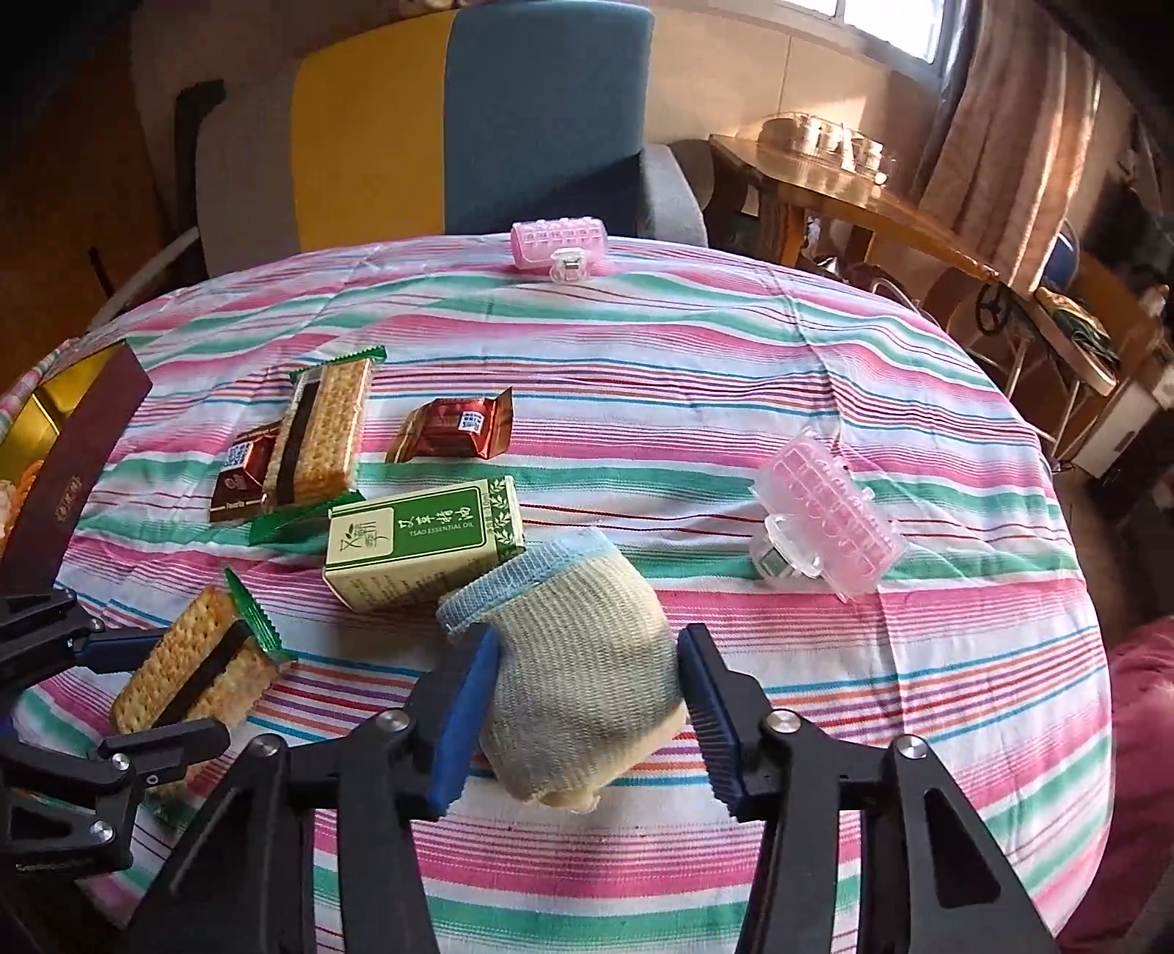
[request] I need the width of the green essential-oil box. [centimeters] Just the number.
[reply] 3.8
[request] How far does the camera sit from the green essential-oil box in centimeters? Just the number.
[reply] 14.1
